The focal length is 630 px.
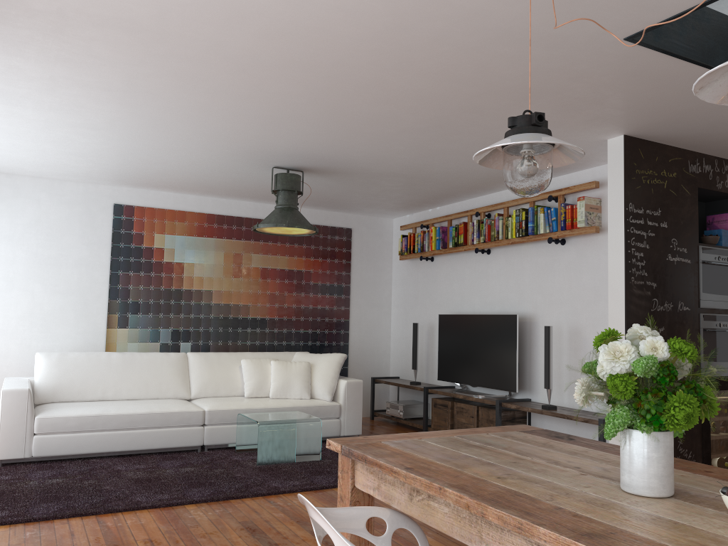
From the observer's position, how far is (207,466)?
16.0 ft

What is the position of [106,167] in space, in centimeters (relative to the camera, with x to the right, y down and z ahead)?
(-233, -96, 572)

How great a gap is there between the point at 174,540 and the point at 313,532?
2.41 ft

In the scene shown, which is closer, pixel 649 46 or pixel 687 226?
pixel 649 46

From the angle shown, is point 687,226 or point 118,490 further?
point 687,226

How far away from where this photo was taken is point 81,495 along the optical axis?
4011 millimetres

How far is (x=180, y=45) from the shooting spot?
123 inches

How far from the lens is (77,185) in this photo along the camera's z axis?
637cm

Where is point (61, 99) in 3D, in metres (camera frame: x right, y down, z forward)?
(-1.89, -1.09, 3.94)

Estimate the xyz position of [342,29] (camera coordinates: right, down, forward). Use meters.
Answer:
(-0.10, -1.12, 2.90)

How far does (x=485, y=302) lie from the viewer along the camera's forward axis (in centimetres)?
641

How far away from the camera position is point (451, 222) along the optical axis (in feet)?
22.3

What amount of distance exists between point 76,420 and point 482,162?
409 centimetres

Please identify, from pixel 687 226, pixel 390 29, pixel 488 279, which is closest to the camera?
pixel 390 29

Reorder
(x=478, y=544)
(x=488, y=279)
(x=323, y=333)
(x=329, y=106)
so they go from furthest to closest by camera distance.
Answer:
(x=323, y=333) → (x=488, y=279) → (x=329, y=106) → (x=478, y=544)

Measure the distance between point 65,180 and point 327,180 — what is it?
2661 mm

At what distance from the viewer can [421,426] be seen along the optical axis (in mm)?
6683

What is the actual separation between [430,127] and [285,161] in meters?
1.51

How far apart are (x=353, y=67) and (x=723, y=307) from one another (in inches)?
134

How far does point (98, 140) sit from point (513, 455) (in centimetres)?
408

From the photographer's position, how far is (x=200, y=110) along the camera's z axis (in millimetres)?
4090

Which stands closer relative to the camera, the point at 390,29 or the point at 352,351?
the point at 390,29

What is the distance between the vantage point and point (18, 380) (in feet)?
17.4
